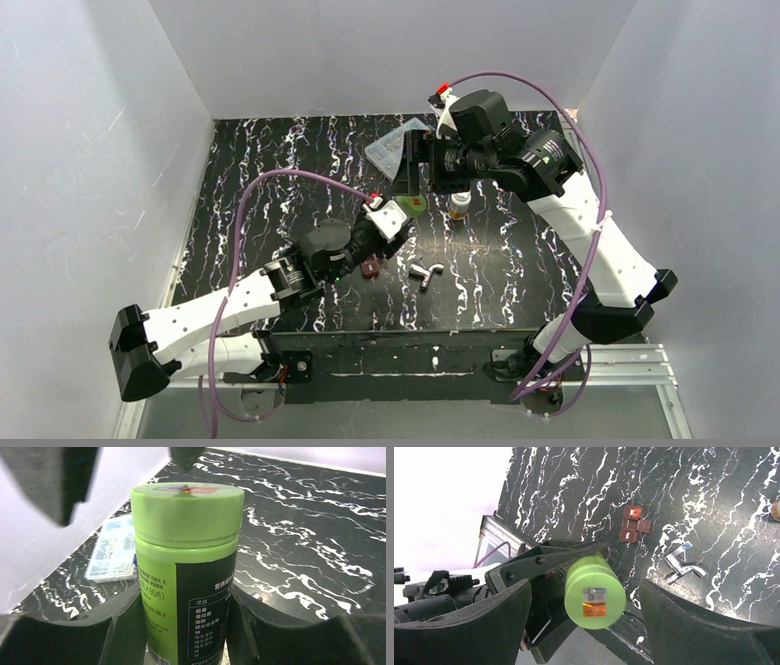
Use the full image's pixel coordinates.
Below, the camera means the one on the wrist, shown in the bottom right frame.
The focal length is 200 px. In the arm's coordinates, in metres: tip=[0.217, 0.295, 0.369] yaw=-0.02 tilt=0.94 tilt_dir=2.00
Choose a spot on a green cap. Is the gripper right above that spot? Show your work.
Green cap: pixel (594, 591)
Spot straight below the gripper: (587, 582)
Error right in the picture ≈ 0.004 m
Error up in the picture ≈ -0.007 m
Picture right, in the arm's axes = (cos(yaw), sin(yaw)) = (cos(-0.02), sin(-0.02)) = (1.000, -0.020)
Picture up, in the arm's axes = (-sin(yaw), cos(yaw)) = (0.020, 1.000)
Move = error right × picture right + error up × picture up = 0.004 × (1.000, -0.020) + (-0.007) × (0.020, 1.000) = (0.004, -0.007) m
Goal = tip + move = (0.217, 0.295) + (0.004, -0.007) = (0.221, 0.288) m
Length of the move = √(0.004² + (-0.007)²) = 0.008 m
Lined up (within 0.02 m)? 0.008 < 0.02, so yes
